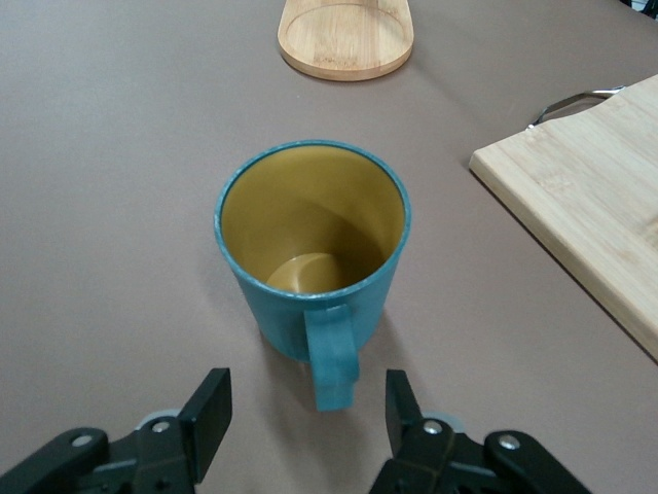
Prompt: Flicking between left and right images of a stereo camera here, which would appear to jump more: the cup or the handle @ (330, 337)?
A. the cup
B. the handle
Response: B

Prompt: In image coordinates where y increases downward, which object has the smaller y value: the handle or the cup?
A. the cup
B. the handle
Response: A

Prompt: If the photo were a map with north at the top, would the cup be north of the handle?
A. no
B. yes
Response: B

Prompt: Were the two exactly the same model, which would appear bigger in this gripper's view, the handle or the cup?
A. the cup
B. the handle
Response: B

